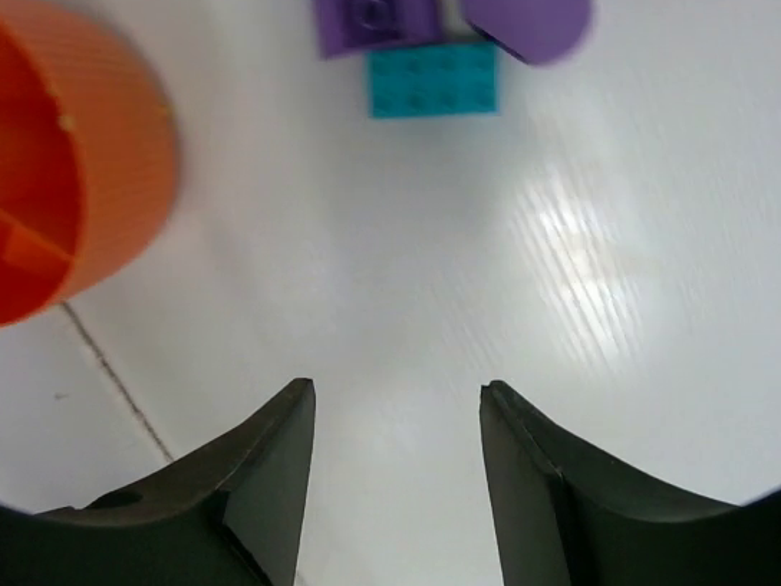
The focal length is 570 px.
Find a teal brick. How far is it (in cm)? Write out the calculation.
Location: (434, 78)
Edge pixels: (368, 86), (497, 76)
Apparent size = sqrt((497 - 368)^2 + (86 - 76)^2) = 129 px
True size: about 6.1 cm
Distance = focal length * true size / apparent size = 570 * 6.1 / 129 = 27.0 cm
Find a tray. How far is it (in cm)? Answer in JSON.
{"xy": [95, 216], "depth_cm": 23.7}
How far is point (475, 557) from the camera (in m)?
0.39
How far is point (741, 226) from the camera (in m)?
0.29
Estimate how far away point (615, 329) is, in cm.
31.9
